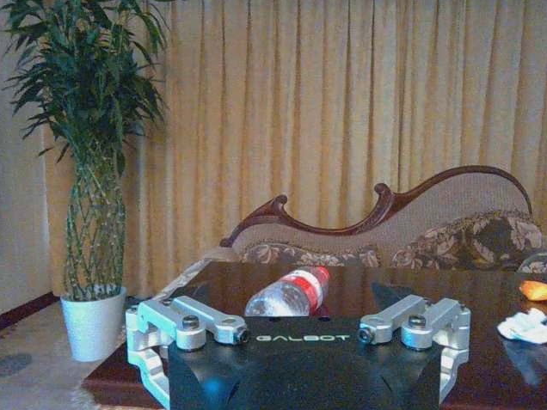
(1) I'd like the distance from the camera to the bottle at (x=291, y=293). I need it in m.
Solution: 0.42 m
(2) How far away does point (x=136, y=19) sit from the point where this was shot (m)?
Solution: 2.42 m
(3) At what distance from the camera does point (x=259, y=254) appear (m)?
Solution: 1.65 m
